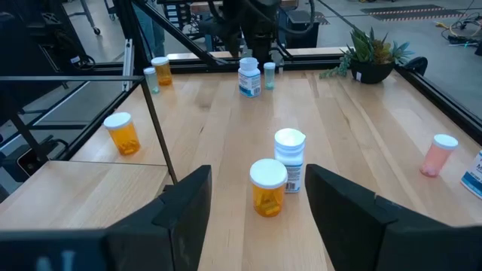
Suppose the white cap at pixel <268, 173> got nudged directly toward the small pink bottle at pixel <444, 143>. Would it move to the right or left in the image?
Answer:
right
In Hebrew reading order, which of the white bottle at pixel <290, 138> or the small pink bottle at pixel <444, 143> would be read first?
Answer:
the small pink bottle
